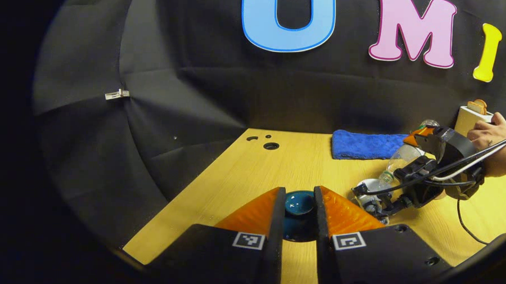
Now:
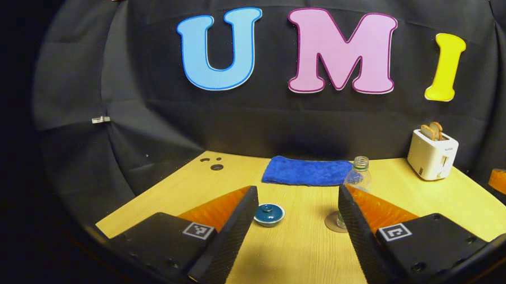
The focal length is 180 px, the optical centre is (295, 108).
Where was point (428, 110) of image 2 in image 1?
[473, 89]
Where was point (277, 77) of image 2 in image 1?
[355, 44]
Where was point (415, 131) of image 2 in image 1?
[462, 107]
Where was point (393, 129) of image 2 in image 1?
[445, 104]
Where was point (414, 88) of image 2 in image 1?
[465, 67]
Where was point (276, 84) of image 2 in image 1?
[354, 49]
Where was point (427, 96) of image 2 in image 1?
[474, 75]
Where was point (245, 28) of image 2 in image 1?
out of view
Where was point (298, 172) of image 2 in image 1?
[368, 146]
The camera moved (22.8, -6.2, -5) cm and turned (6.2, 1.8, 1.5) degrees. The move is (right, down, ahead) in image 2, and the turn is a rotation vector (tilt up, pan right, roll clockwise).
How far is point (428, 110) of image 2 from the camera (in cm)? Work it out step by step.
Same point in image 1: (473, 89)
Lens distortion: too large to triangulate
Estimated depth: about 56.9 cm
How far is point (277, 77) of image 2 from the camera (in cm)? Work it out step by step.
Same point in image 1: (355, 44)
Lens distortion: too large to triangulate
Estimated depth: about 57.3 cm
